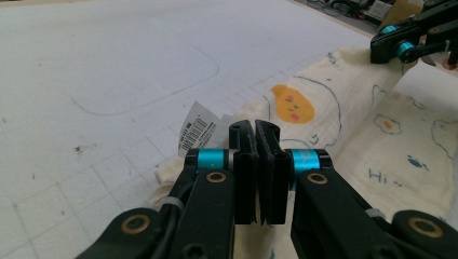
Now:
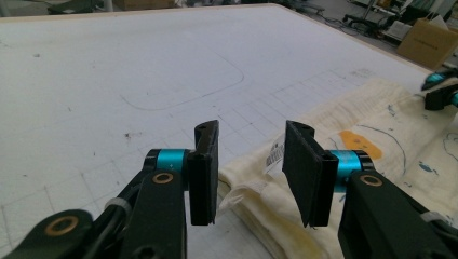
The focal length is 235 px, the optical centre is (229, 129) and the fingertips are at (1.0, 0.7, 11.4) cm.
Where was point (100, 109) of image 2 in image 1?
[46, 118]
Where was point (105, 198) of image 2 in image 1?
[45, 234]
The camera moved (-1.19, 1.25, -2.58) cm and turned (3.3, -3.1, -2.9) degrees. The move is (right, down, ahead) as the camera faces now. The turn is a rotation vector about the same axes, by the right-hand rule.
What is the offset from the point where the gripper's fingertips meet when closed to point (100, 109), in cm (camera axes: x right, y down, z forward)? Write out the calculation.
In image 1: (46, 118)
Lens distortion: small
Corrected for the turn = (46, 118) rotated by (-3.3, 3.1, 2.9) degrees = (66, 123)
Shift in x = 66 - 100 = -34 px
Pixels from centre = 66 - 229 = -163 px
Depth = (focal length × move right - pixels from centre × move ahead) / shift = (235 × (-1.19) - (-163) × (-2.58)) / (-34) = (-279.65 - 420.54) / (-34) = -700.19 / (-34) = 20.6 cm
Right of the camera = (x - centre x) × depth / focal length = (100 - 229) × 20.6 / 235 = -11.3 cm
Down from the camera = (y - centre y) × depth / focal length = (109 - 129) × 20.6 / 235 = -1.8 cm
Offset = (right, down, depth) - fingertips = (-11.3, -1.8, 20.6) - (1.0, 0.7, 11.4) = (-12.3, -2.5, 9.2) cm
Between the fingers? no
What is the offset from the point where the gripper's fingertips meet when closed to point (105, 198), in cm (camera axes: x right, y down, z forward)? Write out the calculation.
In image 1: (45, 234)
Lens distortion: small
Corrected for the turn = (45, 234) rotated by (-3.3, 3.1, 2.9) degrees = (55, 237)
Shift in x = 55 - 105 = -50 px
Pixels from centre = 55 - 229 = -174 px
Depth = (focal length × move right - pixels from centre × move ahead) / shift = (235 × (-1.19) - (-174) × (-2.58)) / (-50) = (-279.65 - 448.92) / (-50) = -728.57 / (-50) = 14.6 cm
Right of the camera = (x - centre x) × depth / focal length = (105 - 229) × 14.6 / 235 = -7.7 cm
Down from the camera = (y - centre y) × depth / focal length = (198 - 129) × 14.6 / 235 = 4.3 cm
Offset = (right, down, depth) - fingertips = (-7.7, 4.3, 14.6) - (1.0, 0.7, 11.4) = (-8.7, 3.6, 3.2) cm
Between the fingers? no
